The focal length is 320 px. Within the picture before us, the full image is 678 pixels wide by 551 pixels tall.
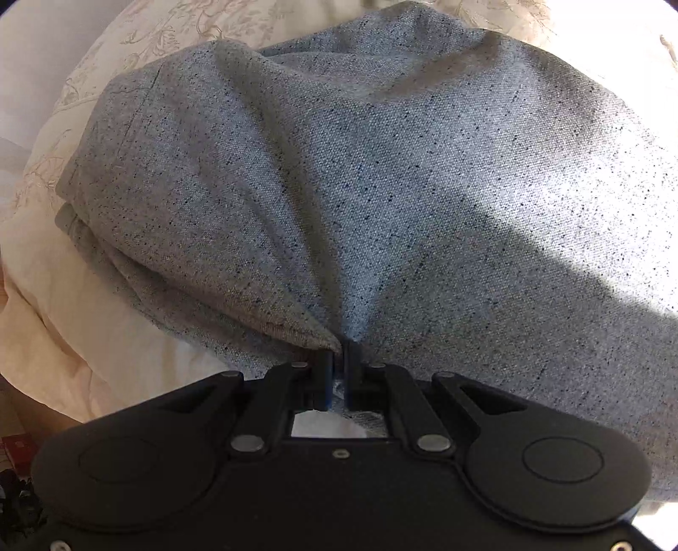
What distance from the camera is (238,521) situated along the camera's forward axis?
3.7 cm

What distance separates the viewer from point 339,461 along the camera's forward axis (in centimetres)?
5.5

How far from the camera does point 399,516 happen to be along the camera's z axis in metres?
0.040

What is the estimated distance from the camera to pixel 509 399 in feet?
0.245

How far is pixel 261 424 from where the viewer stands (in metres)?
0.066

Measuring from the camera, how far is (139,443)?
51 mm

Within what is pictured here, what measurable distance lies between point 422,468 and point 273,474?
1.13 inches

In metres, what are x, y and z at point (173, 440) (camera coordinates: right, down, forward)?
(-0.036, 0.036, 0.055)

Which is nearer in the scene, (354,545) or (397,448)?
(354,545)

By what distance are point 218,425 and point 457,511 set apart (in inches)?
2.27

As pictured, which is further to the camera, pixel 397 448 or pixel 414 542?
pixel 397 448

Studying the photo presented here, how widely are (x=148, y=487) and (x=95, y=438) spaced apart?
0.071 ft

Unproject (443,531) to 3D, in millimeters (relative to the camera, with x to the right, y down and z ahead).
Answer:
(16, 40, 36)

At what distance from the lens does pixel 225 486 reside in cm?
4.5

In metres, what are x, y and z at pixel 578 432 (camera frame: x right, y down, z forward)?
(0.055, 0.036, 0.051)

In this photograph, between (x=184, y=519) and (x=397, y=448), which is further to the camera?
(x=397, y=448)

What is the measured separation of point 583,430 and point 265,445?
0.073 metres

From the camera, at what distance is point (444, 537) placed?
0.113ft

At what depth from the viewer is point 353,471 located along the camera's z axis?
52 mm

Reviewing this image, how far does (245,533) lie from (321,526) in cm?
1.2
